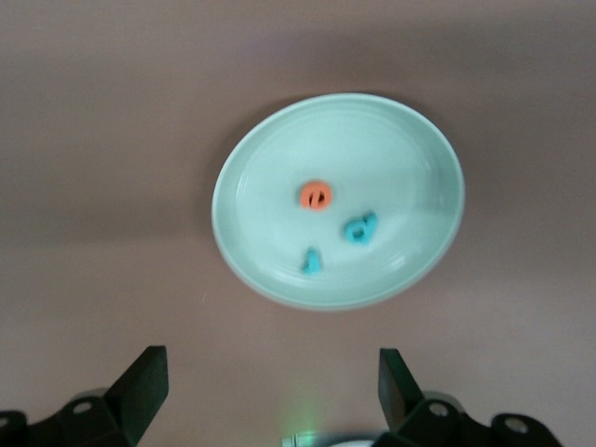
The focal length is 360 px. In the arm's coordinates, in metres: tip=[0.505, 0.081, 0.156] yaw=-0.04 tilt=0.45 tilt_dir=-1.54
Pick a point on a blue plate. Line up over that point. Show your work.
Blue plate: pixel (350, 253)
Where the gripper would land: (278, 194)
Gap right in the picture ≈ 0.065 m
Gap up in the picture ≈ -0.065 m
Picture right, in the arm's axes = (cos(yaw), sin(yaw)) = (cos(-0.04), sin(-0.04)) = (0.999, -0.040)
Picture up, in the arm's axes = (-sin(yaw), cos(yaw)) = (0.040, 0.999)
Move = gap right × picture right + gap up × picture up = 0.065 × (0.999, -0.040) + (-0.065) × (0.040, 0.999) = (0.062, -0.068) m
Target = tip + move = (0.505, 0.081) + (0.062, -0.068) = (0.567, 0.013) m
Length of the move = √(0.062² + (-0.068)²) = 0.092 m
Lined up to begin with (within 0.02 m)? 0.092 ≥ 0.02, so no
